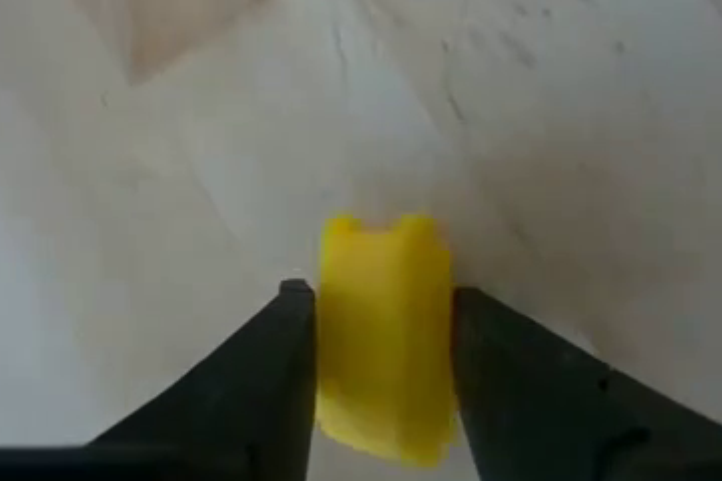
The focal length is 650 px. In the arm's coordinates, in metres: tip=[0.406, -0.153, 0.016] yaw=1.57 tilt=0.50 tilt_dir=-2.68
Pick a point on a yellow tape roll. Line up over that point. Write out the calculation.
Yellow tape roll: at (384, 331)
Where the gripper would land: (386, 314)
Offset right in the picture ≈ 0.002 m
Offset up in the picture ≈ -0.002 m
Picture right, in the arm's axes = (cos(yaw), sin(yaw)) = (cos(1.57), sin(1.57)) = (0.001, 1.000)
Picture up, in the arm's axes = (-sin(yaw), cos(yaw)) = (-1.000, 0.001)
Move = offset right × picture right + offset up × picture up = 0.002 × (0.001, 1.000) + (-0.002) × (-1.000, 0.001) = (0.002, 0.002) m
Goal = tip + move = (0.406, -0.153) + (0.002, 0.002) = (0.408, -0.151) m
Distance to move = √(0.002² + 0.002²) = 0.003 m
Lined up to begin with (within 0.02 m)? 0.003 < 0.02, so yes
